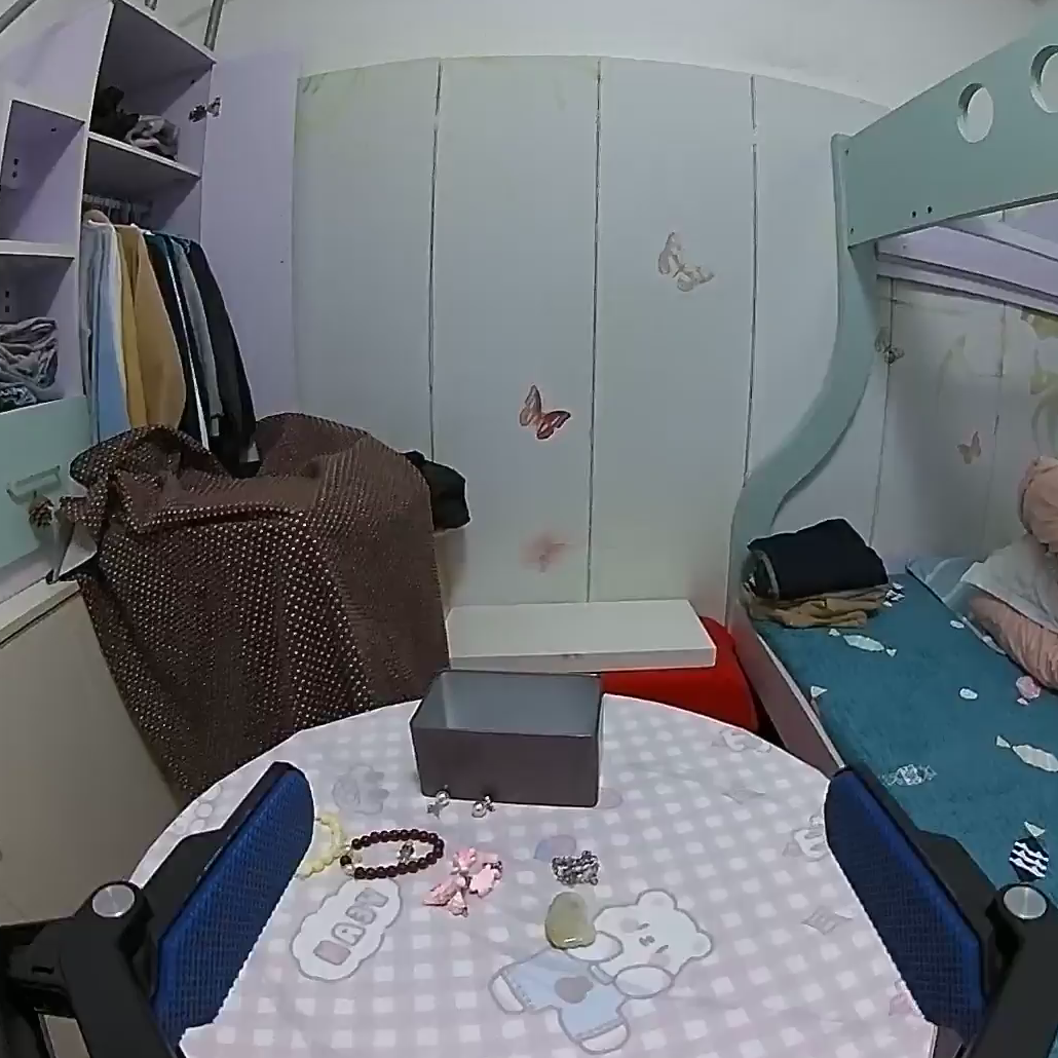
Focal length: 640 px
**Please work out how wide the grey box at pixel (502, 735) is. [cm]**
14.2 centimeters.

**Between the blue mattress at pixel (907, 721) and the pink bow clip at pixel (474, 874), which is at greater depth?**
The blue mattress.

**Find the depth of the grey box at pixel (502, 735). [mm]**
451 millimeters.

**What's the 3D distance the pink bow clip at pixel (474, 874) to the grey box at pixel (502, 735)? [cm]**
10.3 centimeters.

